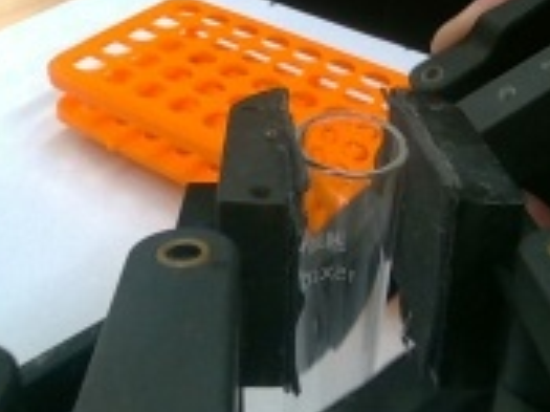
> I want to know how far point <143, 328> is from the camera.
6.3 centimeters
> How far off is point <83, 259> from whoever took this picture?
32.9 centimeters
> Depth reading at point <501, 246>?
8.0 centimeters
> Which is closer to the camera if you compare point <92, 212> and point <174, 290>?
point <174, 290>
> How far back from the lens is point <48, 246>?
33.3 centimeters
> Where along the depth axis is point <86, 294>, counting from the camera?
31.3 centimeters
